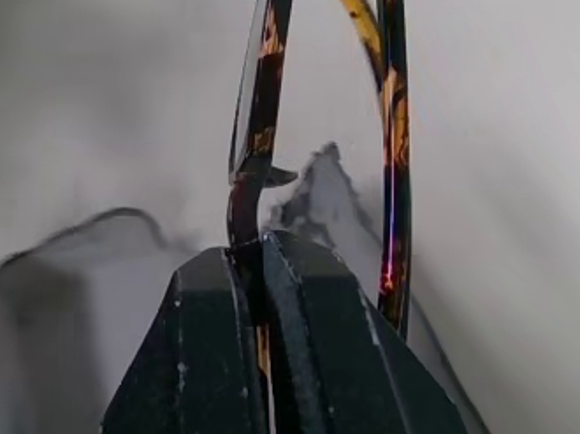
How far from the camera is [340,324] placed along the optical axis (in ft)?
0.236

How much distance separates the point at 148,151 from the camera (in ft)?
0.916

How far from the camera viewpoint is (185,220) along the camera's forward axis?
0.826 ft

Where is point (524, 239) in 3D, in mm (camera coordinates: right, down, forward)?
(76, 7, 243)

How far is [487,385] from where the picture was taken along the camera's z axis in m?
0.207

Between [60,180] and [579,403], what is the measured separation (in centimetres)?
19.2

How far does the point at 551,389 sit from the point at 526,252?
4.9cm

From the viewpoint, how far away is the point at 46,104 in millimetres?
306

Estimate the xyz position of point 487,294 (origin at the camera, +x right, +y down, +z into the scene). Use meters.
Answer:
(0.060, 0.024, 0.229)

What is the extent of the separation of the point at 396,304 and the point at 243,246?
0.036 metres

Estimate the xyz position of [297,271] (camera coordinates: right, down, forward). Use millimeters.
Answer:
(1, 6, 80)

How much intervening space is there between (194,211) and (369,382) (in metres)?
0.193

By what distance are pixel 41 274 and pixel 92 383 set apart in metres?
0.050

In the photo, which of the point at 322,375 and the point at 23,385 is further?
the point at 23,385

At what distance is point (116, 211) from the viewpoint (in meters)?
0.256

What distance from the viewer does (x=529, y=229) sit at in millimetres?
246

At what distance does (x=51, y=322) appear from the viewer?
0.221m

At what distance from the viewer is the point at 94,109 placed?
0.988 ft
